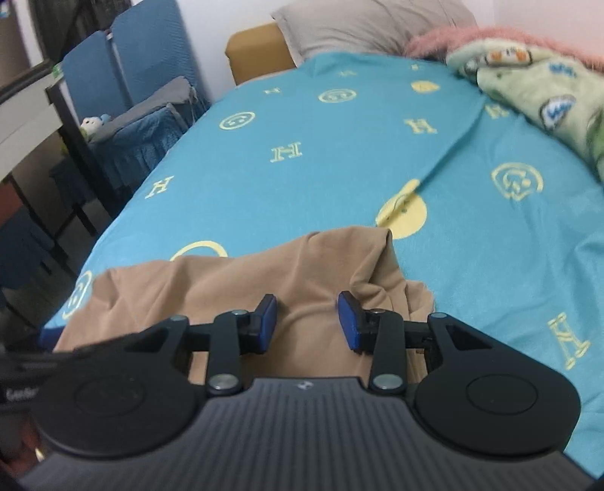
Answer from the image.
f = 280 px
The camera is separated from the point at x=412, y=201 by 249mm.
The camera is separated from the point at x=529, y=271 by 184mm.
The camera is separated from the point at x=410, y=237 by 219mm.
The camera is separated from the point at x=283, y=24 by 756mm.
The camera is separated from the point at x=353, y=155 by 329mm.
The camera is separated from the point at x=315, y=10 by 688mm.
